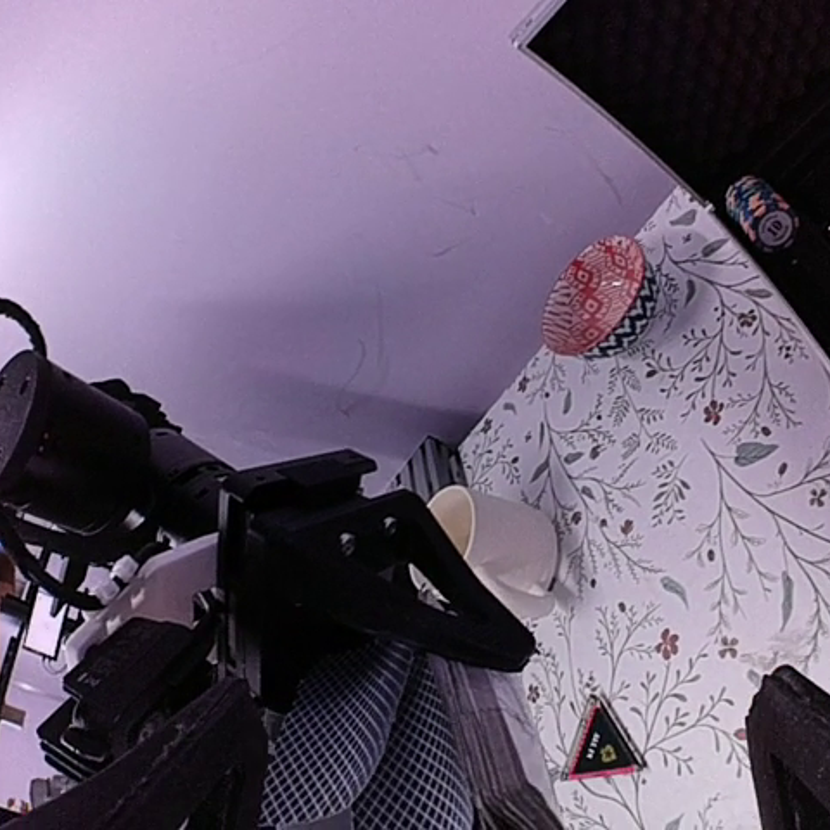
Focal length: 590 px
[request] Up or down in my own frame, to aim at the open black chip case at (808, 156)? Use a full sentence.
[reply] As shown by the wrist cam, the gripper reaches the open black chip case in aim by moving up.
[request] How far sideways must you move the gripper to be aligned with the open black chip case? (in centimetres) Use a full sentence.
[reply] The off-center distance of the open black chip case from the gripper centerline is 23.4 cm right.
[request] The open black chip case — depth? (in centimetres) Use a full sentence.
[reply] The camera is separated from the open black chip case by 37.6 cm.
